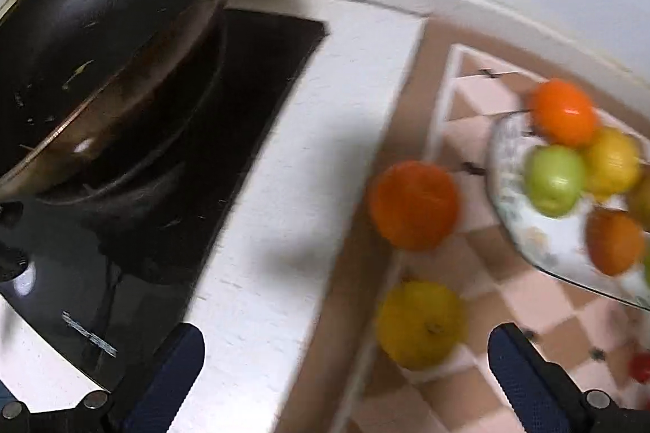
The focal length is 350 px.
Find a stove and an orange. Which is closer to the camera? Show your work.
Stove: pixel (102, 285), depth ≈ 23.4 cm
Orange: pixel (415, 200), depth ≈ 21.1 cm
Compare the depths: 21.1 < 23.4
Closer: orange
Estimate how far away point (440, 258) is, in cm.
25.0
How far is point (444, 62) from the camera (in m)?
0.307
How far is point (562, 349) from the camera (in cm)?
22.8
